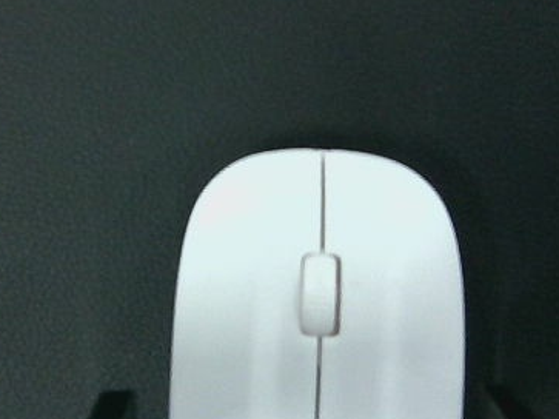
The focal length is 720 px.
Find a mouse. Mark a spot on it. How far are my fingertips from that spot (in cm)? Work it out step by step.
Where the fingertips would meet: pixel (303, 416), depth ~ 16.0 cm
Mouse: pixel (317, 367), depth ~ 14.1 cm
Ahead = object depth - fingertip depth = 14.1 - 16.0 = -1.9 cm
Right of the fingertips ~ 0.1 cm
Down from the fingertips ~ -1.7 cm
Straight-line distance = sqrt(ahead**2 + right**2 + down**2) = sqrt((-1.9)**2 + 0.1**2 + (-1.7)**2) = 2.6 cm
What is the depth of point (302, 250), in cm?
14.2
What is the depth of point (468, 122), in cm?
15.9
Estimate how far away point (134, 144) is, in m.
0.160
